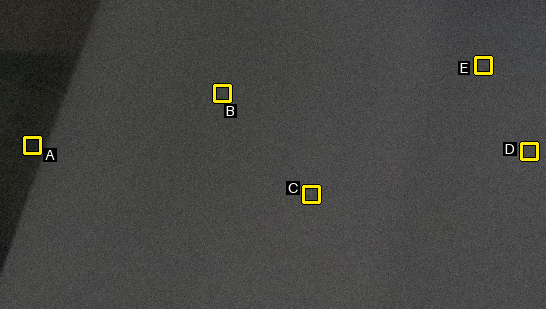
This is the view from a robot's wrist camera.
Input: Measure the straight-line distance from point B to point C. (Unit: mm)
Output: ~69mm
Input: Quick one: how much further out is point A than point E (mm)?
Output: My estimate is 137mm.
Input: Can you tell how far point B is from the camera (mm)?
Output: Somewhere near 336mm.
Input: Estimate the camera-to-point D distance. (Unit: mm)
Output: The depth is 305mm.
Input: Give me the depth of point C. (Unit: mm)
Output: Approximately 313mm.
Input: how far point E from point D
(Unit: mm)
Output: The distance is about 49mm.
